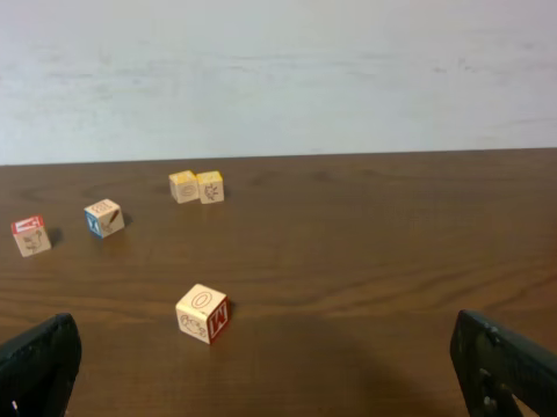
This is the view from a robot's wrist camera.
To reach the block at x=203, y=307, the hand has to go left.
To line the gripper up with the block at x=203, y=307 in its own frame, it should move 4.3 cm to the left and 12.0 cm down.
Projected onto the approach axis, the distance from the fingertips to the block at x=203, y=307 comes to 15.9 cm.
